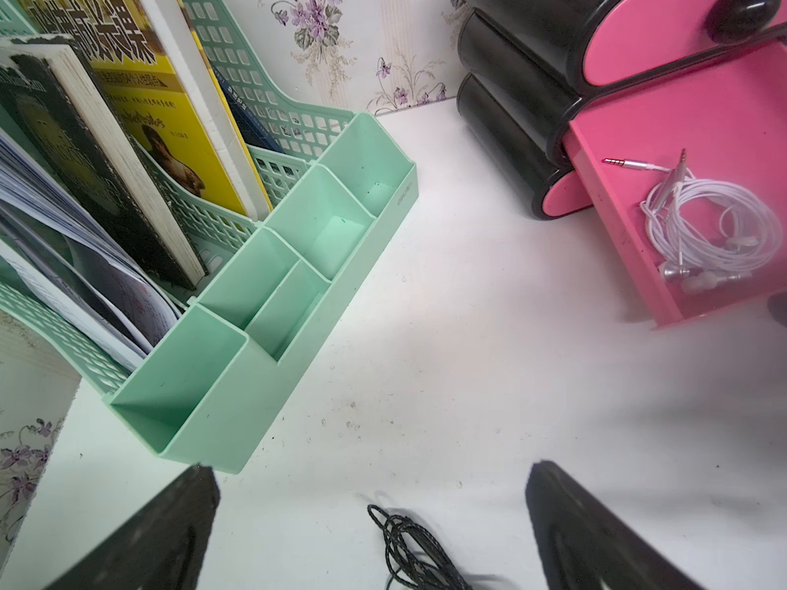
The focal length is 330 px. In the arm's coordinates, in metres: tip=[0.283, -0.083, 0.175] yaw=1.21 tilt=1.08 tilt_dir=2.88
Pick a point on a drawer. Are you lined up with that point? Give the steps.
Drawer: at (760, 126)
Going straight down, the gripper lands at: (413, 513)
Error right in the image ≈ 0.292 m
Error up in the image ≈ 0.234 m
Image right, in the arm's axes = (cos(yaw), sin(yaw)) = (cos(1.21), sin(1.21)) = (0.353, 0.936)
Image up, in the arm's axes = (-sin(yaw), cos(yaw)) = (-0.936, 0.353)
Move = error right × image right + error up × image up = 0.292 × (0.353, 0.936) + 0.234 × (-0.936, 0.353) = (-0.116, 0.356) m
Goal = tip + move = (0.283, -0.083) + (-0.116, 0.356) = (0.167, 0.273) m
Length of the move = √((-0.116)² + 0.356²) = 0.374 m
Lined up (within 0.02 m)? 0.374 ≥ 0.02, so no
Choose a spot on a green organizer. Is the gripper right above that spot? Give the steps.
Green organizer: at (212, 404)
Going straight down, the gripper lands at: (413, 513)
Error right in the image ≈ -0.121 m
Error up in the image ≈ 0.053 m
Image right, in the arm's axes = (cos(yaw), sin(yaw)) = (cos(1.21), sin(1.21)) = (0.353, 0.936)
Image up, in the arm's axes = (-sin(yaw), cos(yaw)) = (-0.936, 0.353)
Move = error right × image right + error up × image up = -0.121 × (0.353, 0.936) + 0.053 × (-0.936, 0.353) = (-0.092, -0.095) m
Goal = tip + move = (0.283, -0.083) + (-0.092, -0.095) = (0.191, -0.178) m
Length of the move = √((-0.092)² + (-0.095)²) = 0.132 m
Lined up (within 0.02 m)? 0.132 ≥ 0.02, so no
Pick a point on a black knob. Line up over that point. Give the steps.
Black knob: at (737, 19)
Going straight down, the gripper lands at: (413, 513)
Error right in the image ≈ 0.220 m
Error up in the image ≈ 0.225 m
Image right, in the arm's axes = (cos(yaw), sin(yaw)) = (cos(1.21), sin(1.21)) = (0.353, 0.936)
Image up, in the arm's axes = (-sin(yaw), cos(yaw)) = (-0.936, 0.353)
Move = error right × image right + error up × image up = 0.220 × (0.353, 0.936) + 0.225 × (-0.936, 0.353) = (-0.133, 0.285) m
Goal = tip + move = (0.283, -0.083) + (-0.133, 0.285) = (0.150, 0.202) m
Length of the move = √((-0.133)² + 0.285²) = 0.315 m
Lined up before moving (within 0.02 m)? 0.315 ≥ 0.02, so no
